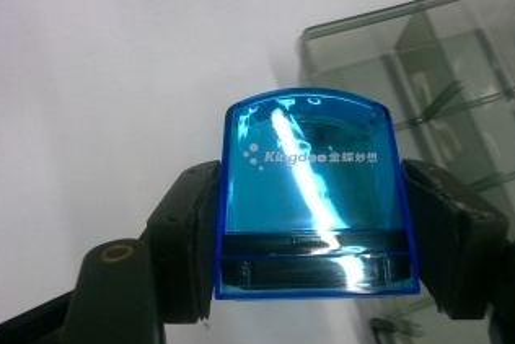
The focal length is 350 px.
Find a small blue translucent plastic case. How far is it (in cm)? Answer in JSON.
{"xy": [315, 233], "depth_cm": 8.9}
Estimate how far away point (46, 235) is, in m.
0.186
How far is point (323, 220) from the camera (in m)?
0.090
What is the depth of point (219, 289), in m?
0.086
